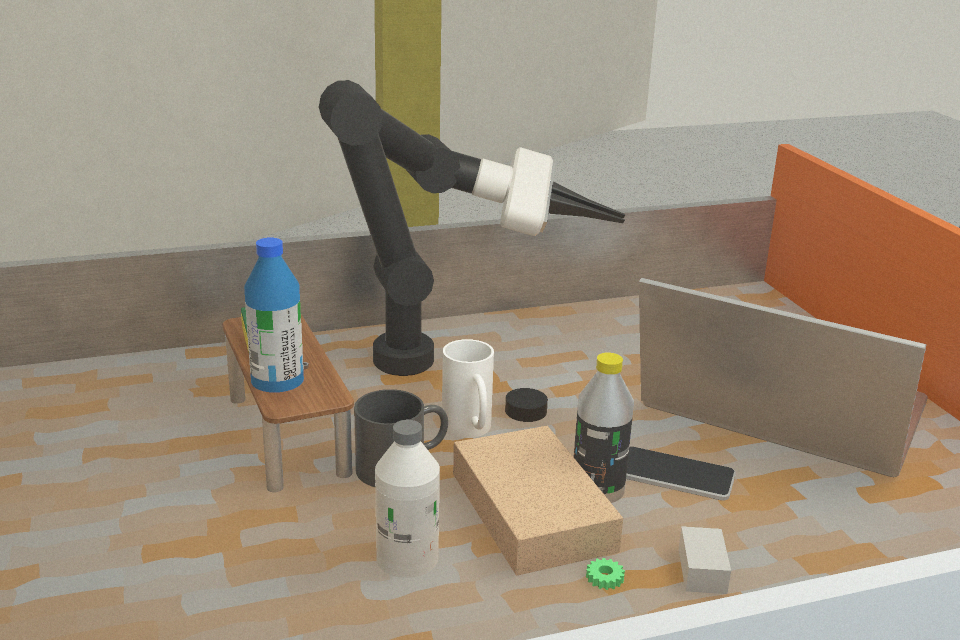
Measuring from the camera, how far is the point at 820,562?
1.19m

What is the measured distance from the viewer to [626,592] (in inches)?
44.47

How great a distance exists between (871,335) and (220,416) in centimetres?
83.7

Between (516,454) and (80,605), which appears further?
(516,454)

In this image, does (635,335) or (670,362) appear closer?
(670,362)

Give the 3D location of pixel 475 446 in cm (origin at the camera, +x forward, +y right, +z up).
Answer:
(129.1, -0.5, -15.4)

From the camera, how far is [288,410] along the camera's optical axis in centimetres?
123.0

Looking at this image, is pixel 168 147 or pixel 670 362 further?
pixel 168 147

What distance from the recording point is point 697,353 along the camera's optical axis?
1378mm

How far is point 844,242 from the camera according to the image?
1.68 m

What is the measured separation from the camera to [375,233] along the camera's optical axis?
1.47 m

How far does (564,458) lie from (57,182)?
2.99 metres

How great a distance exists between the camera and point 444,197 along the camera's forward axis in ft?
16.43

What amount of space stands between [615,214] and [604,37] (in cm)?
447.4

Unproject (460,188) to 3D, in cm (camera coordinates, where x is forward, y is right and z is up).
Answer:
(157.4, -2.9, 19.5)

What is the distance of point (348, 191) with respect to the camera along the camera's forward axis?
477.1 cm

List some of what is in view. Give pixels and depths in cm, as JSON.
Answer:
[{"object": "cylinder", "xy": [526, 404], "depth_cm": 144.2}, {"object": "box", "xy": [536, 500], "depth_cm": 119.3}]

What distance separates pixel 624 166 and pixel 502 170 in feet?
13.38
